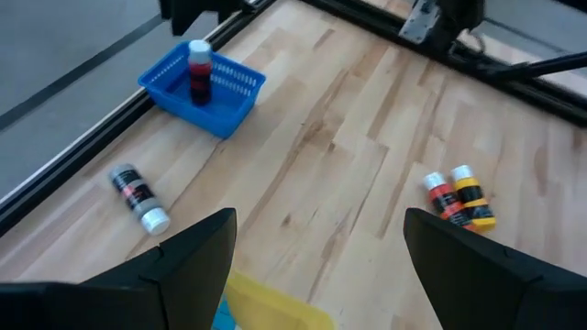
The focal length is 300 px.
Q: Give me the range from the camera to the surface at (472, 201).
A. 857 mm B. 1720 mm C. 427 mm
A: C
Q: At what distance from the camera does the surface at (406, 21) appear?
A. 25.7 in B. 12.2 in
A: A
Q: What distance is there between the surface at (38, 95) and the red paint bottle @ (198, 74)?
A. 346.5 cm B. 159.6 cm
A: B
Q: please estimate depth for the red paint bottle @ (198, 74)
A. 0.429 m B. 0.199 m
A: A
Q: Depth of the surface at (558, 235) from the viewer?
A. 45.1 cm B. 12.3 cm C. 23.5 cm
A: A
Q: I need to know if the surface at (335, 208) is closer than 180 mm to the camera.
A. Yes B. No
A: B
